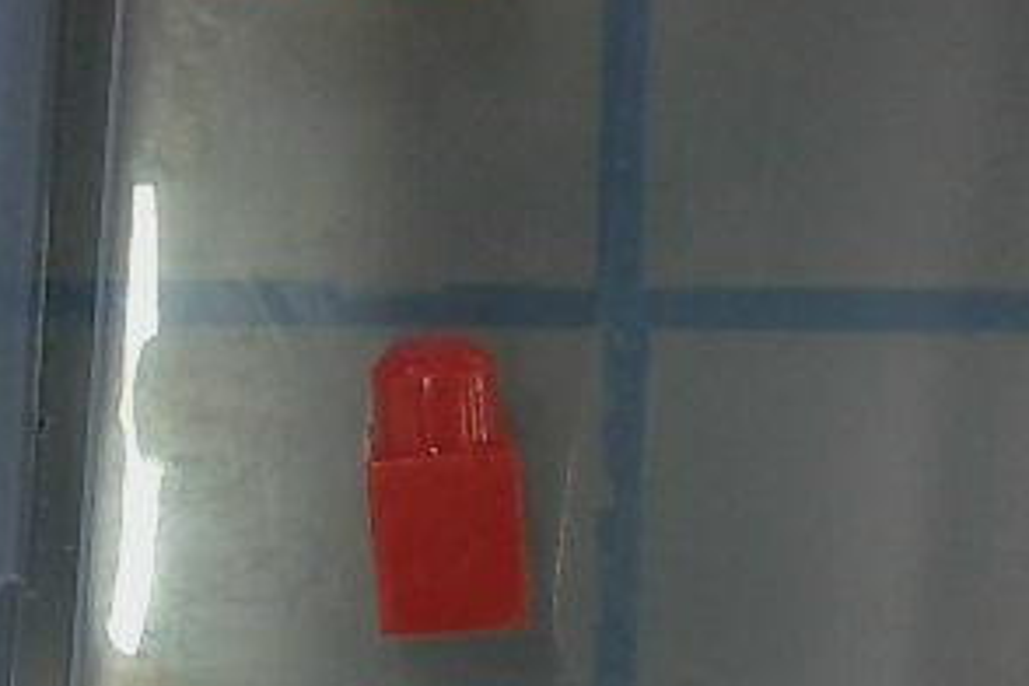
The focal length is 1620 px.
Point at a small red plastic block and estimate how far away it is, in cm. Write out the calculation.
Location: (446, 460)
Opposite edges: (435, 339), (454, 633)
Size in the image = √((454 − 435)² + (633 − 339)²) = 295 px
True size ≈ 6.0 cm
Distance from the camera = focal length × true size ÷ size in the image = 1620 × 6.0 ÷ 295 = 32.9 cm
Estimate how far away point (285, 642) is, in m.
0.373
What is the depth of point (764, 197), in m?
0.355
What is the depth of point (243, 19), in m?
0.352
